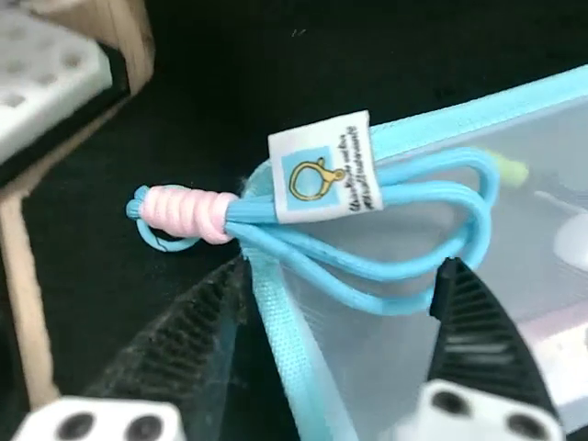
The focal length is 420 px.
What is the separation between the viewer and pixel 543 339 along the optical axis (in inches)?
7.18

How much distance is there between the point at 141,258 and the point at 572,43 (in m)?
0.208

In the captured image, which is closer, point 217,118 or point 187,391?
point 187,391

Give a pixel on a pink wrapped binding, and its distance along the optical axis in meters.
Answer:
(188, 214), 0.141 meters

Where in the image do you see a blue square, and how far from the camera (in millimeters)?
(323, 167), 128 millimeters

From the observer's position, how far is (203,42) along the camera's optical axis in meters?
0.160

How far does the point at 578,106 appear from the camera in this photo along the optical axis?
0.606 ft

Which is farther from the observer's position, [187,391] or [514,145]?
[514,145]

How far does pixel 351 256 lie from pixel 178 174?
72 mm

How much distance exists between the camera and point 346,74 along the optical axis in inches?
6.69

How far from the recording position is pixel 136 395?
0.270ft

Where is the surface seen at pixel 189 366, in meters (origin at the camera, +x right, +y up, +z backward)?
(-0.022, -0.033, -0.091)

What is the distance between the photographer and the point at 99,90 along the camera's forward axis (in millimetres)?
155

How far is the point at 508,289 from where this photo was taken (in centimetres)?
18.0

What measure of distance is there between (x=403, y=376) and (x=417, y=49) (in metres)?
0.136

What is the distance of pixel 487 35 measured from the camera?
0.591ft

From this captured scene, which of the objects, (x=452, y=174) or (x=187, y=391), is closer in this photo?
(x=187, y=391)

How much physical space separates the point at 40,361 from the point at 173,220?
0.071 meters

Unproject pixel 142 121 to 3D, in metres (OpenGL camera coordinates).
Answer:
(-0.055, 0.035, -0.157)
